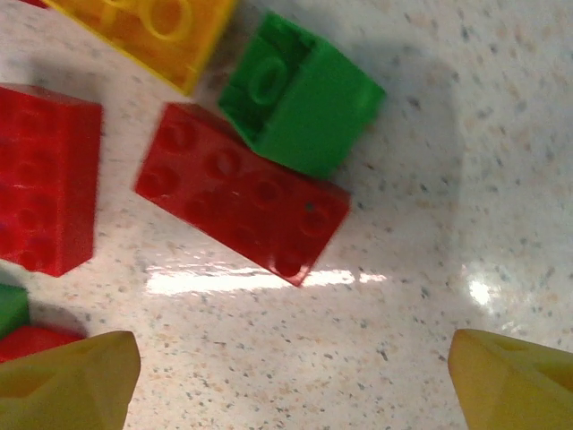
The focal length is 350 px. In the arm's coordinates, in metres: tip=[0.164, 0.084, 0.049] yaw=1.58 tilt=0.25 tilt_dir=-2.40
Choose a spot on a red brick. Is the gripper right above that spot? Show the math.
Red brick: pixel (242, 193)
Spot straight below the gripper: (310, 281)
Offset right in the image ≈ -0.019 m
Offset up in the image ≈ 0.038 m
Image right, in the arm's axes = (cos(yaw), sin(yaw)) = (cos(1.58), sin(1.58)) = (-0.009, 1.000)
Image up, in the arm's axes = (-sin(yaw), cos(yaw)) = (-1.000, -0.009)
Move = offset right × image right + offset up × image up = -0.019 × (-0.009, 1.000) + 0.038 × (-1.000, -0.009) = (-0.038, -0.019) m
New position = tip + move = (0.164, 0.084) + (-0.038, -0.019) = (0.126, 0.065) m
Length of the move = √((-0.038)² + (-0.019)²) = 0.042 m
Lined up (within 0.02 m)? 0.042 ≥ 0.02, so no
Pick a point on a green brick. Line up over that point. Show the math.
Green brick: pixel (300, 94)
Spot straight below the gripper: (310, 281)
Offset right in the image ≈ 0.001 m
Offset up in the image ≈ 0.065 m
Image right, in the arm's axes = (cos(yaw), sin(yaw)) = (cos(1.58), sin(1.58)) = (-0.009, 1.000)
Image up, in the arm's axes = (-sin(yaw), cos(yaw)) = (-1.000, -0.009)
Move = offset right × image right + offset up × image up = 0.001 × (-0.009, 1.000) + 0.065 × (-1.000, -0.009) = (-0.065, 0.000) m
New position = tip + move = (0.164, 0.084) + (-0.065, 0.000) = (0.099, 0.084) m
Length of the move = √((-0.065)² + 0.000²) = 0.065 m
Lined up to begin with (within 0.02 m)? 0.065 ≥ 0.02, so no
